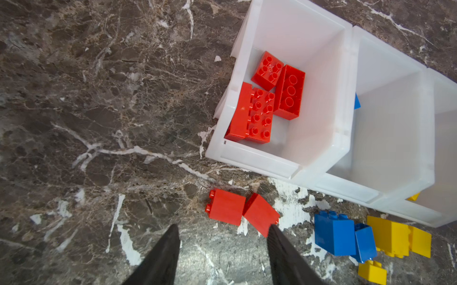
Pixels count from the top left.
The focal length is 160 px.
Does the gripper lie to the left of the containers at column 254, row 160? Yes
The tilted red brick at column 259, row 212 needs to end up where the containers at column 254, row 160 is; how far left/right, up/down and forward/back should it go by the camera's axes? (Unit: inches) 0.4 to the left, 2.4 up and 0.7 back
